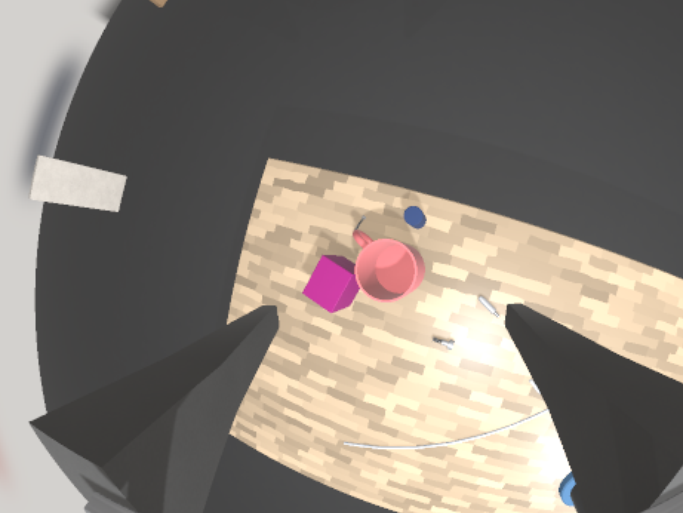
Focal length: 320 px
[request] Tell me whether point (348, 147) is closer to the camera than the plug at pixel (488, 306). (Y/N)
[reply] N
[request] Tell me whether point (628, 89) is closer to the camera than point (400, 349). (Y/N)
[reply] N
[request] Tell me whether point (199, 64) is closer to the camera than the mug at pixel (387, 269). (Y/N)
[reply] N
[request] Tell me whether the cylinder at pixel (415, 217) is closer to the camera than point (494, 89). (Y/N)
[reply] Y
